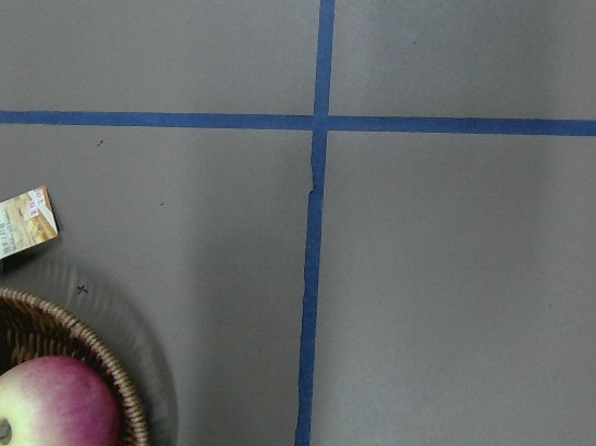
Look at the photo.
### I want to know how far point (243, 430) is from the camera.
About 34.1 centimetres

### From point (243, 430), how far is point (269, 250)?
About 12.2 centimetres

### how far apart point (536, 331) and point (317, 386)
About 14.3 centimetres

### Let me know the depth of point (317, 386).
About 33.3 centimetres

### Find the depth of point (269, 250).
About 34.1 centimetres

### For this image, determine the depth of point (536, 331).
About 31.0 centimetres

